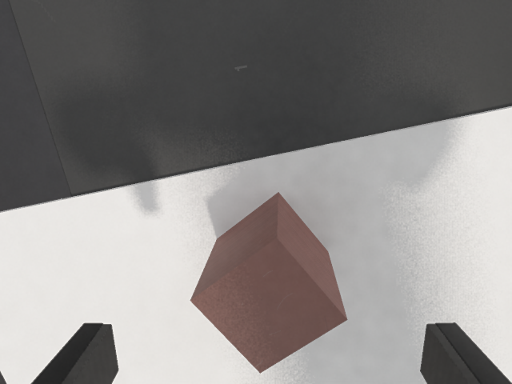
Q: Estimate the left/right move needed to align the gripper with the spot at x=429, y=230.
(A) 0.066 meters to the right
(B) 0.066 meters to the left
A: A
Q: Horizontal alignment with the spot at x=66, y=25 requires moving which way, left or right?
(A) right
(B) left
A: B
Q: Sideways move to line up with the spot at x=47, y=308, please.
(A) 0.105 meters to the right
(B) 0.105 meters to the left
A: B
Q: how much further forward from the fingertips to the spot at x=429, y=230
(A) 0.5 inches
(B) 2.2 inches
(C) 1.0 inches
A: B
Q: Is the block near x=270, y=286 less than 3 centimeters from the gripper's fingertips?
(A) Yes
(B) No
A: A
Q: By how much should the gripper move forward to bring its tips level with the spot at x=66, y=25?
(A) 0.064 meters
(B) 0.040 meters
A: A
